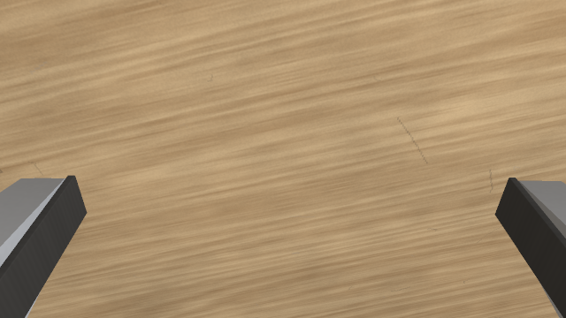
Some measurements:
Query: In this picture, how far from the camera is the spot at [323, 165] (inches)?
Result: 7.5 inches
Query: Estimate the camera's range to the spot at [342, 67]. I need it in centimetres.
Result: 15.9 centimetres
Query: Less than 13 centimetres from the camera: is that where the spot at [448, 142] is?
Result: No
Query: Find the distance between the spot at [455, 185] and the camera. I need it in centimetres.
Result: 20.7 centimetres
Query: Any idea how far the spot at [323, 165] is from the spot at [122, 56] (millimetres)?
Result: 95 millimetres
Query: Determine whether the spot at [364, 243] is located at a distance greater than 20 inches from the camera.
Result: No
